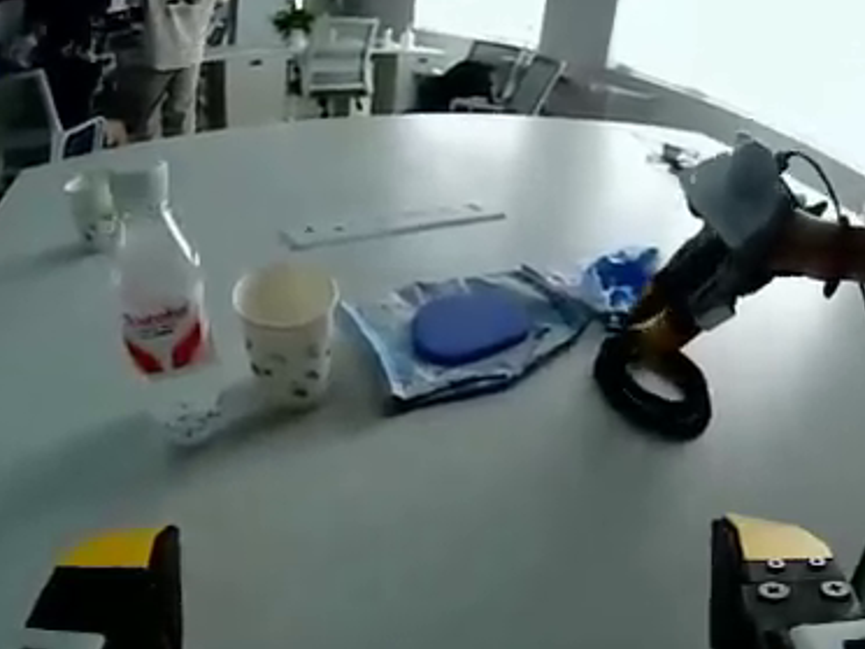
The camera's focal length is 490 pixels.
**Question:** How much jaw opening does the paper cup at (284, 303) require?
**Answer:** ~54 millimetres

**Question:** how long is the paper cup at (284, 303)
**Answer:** ~96 millimetres

